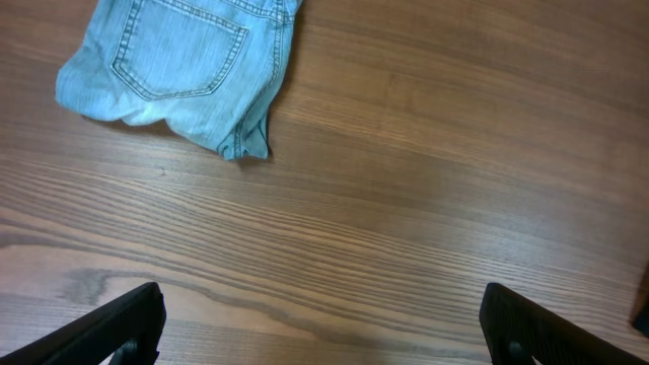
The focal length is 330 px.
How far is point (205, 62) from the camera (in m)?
0.389
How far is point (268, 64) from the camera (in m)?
0.388
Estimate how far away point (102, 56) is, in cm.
36.4
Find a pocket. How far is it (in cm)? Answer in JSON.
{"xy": [181, 44], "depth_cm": 38.0}
